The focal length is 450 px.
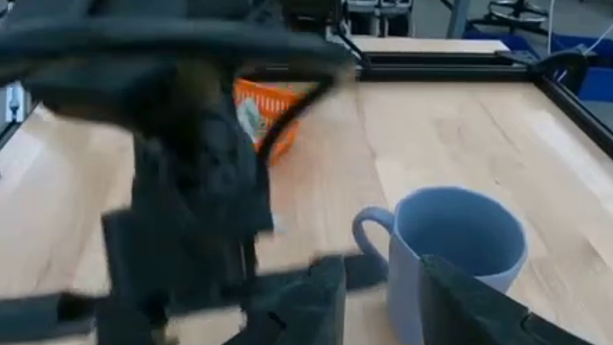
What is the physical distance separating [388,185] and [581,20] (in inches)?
145.73

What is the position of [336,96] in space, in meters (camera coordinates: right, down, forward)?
(0.044, -0.107, 0.649)

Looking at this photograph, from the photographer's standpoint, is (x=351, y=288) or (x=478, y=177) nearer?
(x=351, y=288)

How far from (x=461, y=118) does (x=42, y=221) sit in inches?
19.76

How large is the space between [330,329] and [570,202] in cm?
47.9

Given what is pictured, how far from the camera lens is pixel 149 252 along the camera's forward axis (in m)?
0.17

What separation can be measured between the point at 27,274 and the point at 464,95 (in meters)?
0.58

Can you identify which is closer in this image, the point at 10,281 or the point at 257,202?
the point at 257,202

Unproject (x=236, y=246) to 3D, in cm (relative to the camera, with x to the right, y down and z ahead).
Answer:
(-2.6, 2.8, 17.2)

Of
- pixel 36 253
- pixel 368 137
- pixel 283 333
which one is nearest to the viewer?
pixel 283 333

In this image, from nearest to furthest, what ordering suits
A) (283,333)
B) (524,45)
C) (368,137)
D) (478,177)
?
1. (283,333)
2. (478,177)
3. (368,137)
4. (524,45)

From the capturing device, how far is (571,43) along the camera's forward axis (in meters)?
2.75

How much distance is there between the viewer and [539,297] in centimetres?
36.2

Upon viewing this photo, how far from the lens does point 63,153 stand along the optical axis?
1.704 feet

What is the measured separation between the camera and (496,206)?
30.8cm

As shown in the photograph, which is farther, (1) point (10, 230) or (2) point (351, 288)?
(1) point (10, 230)

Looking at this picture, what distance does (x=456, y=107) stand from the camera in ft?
2.07

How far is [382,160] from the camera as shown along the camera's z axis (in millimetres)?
521

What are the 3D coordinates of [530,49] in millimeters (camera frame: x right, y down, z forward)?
(1360, -749, 2691)

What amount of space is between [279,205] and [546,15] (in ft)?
11.35

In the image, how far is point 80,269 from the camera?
0.38 m

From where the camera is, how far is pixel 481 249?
12.26 inches

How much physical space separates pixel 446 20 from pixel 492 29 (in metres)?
0.36
